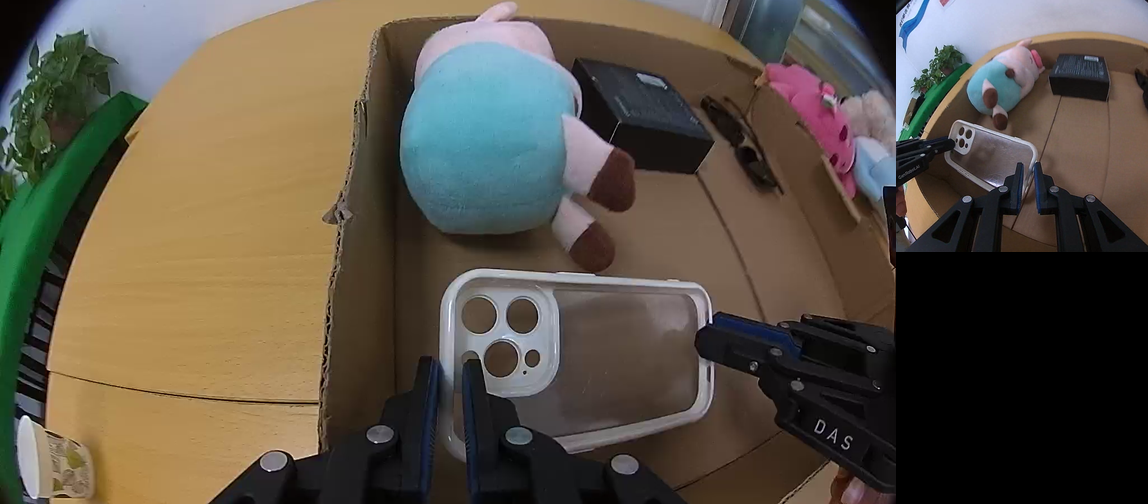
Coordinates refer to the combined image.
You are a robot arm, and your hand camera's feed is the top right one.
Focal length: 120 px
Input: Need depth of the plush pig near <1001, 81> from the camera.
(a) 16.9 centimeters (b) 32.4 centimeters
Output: a
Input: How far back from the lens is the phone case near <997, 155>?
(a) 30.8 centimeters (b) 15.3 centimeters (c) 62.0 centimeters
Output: b
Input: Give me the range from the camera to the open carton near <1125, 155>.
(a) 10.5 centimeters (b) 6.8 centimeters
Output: a
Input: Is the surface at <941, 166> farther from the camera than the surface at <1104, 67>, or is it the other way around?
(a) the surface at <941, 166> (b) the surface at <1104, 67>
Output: a
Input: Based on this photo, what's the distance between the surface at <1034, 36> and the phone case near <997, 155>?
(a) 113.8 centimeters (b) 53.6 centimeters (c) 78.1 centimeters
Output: c
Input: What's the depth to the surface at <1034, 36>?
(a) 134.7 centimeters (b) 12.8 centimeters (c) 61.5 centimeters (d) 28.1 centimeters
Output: c
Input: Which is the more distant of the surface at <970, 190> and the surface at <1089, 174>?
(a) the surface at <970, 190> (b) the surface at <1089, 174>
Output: a
